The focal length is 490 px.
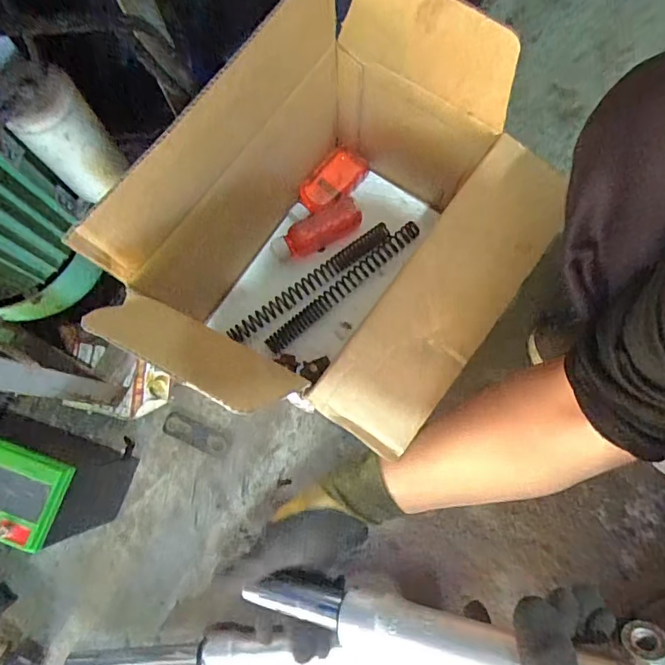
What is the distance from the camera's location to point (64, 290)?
19.02 inches

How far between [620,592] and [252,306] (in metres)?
0.542

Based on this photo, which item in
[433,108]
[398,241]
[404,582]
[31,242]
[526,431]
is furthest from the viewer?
[398,241]

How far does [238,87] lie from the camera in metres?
0.385

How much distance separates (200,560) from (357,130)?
566 mm

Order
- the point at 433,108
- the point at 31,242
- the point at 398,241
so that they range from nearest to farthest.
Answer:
the point at 31,242 → the point at 433,108 → the point at 398,241

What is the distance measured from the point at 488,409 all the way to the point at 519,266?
0.139 metres

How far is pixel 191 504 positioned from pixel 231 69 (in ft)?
1.557

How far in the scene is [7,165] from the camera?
0.365 meters

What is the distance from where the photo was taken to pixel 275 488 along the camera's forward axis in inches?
23.27

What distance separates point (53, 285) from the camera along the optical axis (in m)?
0.471

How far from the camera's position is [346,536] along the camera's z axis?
0.442 metres

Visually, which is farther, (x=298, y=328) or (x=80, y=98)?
(x=298, y=328)

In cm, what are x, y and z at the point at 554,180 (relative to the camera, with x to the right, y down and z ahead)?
(20.6, -14.2, 45.5)

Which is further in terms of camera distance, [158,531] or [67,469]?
[158,531]

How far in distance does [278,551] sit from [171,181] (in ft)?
1.084

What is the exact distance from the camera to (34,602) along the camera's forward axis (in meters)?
0.567

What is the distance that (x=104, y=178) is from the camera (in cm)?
41.9

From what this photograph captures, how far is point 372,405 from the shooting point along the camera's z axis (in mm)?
414

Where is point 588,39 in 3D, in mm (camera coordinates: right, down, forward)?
(380, -435, 725)

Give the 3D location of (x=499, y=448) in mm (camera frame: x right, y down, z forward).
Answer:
(127, 89, 373)

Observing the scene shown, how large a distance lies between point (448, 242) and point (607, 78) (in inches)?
19.45

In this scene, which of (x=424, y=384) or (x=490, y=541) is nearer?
(x=424, y=384)
